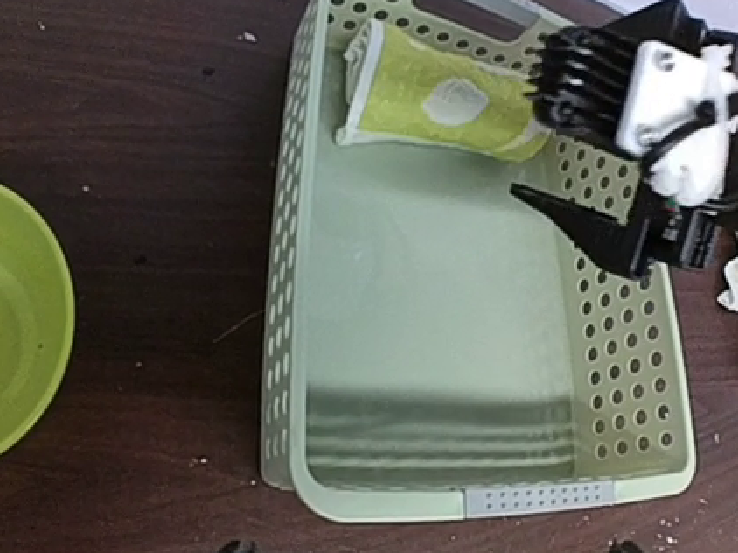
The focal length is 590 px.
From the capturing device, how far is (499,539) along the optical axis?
0.958 ft

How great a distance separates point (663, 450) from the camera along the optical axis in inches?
10.74

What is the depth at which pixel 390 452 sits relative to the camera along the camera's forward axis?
286 millimetres

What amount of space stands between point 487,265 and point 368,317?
9.0cm

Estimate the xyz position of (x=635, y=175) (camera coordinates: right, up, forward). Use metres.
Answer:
(0.161, 0.061, 0.326)

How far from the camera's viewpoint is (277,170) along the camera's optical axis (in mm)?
305

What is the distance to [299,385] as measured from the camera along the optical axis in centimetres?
19.3

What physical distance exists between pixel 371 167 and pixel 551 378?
16.8cm

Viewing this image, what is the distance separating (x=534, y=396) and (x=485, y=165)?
15.5cm

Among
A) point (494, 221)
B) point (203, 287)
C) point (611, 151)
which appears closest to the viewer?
point (611, 151)

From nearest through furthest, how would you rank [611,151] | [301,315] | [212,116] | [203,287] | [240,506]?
[611,151]
[301,315]
[240,506]
[203,287]
[212,116]

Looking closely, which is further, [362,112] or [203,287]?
[362,112]

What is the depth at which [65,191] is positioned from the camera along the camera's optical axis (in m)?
0.26

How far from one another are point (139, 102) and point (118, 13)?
6.8 cm

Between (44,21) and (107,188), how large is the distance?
0.388ft

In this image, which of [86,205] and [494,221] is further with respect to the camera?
[494,221]

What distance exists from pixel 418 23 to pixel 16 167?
24.8cm

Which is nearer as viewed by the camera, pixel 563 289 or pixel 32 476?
pixel 32 476

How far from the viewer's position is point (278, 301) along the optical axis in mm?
241

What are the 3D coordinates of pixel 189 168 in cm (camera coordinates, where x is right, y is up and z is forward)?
(-9.4, 5.5, 29.4)

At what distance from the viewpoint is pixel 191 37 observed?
32.2 cm

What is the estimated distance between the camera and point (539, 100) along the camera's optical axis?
0.17 m

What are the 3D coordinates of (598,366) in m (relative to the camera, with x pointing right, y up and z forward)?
(0.137, -0.054, 0.330)
